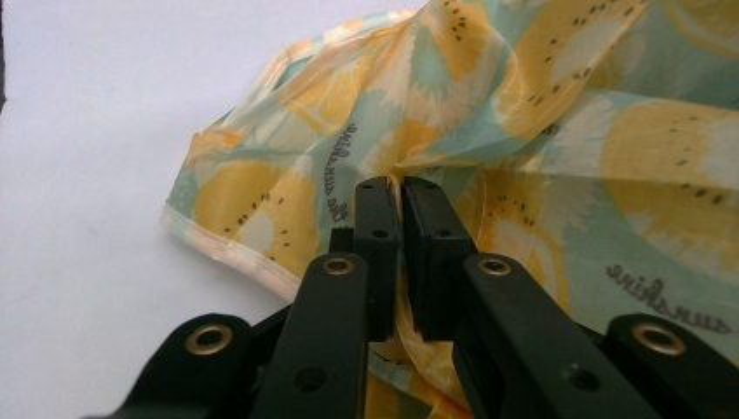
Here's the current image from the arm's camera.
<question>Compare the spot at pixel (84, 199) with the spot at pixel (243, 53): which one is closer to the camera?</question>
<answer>The spot at pixel (84, 199).</answer>
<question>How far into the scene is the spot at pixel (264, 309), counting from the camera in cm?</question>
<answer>11.3cm.</answer>
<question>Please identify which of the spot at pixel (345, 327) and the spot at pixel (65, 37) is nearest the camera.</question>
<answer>The spot at pixel (345, 327).</answer>
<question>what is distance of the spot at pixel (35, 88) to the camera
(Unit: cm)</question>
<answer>15.7cm.</answer>
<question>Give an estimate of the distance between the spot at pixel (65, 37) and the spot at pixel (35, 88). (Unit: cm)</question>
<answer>3.0cm.</answer>
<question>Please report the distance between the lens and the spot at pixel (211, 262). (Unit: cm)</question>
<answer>12.9cm.</answer>
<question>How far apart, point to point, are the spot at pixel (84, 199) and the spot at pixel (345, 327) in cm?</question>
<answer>12.9cm.</answer>
